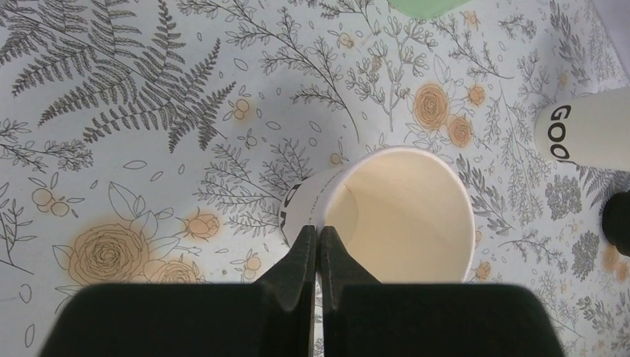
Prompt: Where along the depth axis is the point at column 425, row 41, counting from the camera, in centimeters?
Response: Roughly 29.1 cm.

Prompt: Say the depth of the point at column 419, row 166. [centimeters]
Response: Depth: 17.0 cm.

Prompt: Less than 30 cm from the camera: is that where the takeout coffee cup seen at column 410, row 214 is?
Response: yes

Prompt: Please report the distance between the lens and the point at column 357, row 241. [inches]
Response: The depth is 8.9 in.

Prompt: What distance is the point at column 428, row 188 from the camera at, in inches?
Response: I'd say 7.1 in.

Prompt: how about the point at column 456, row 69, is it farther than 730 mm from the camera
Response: no

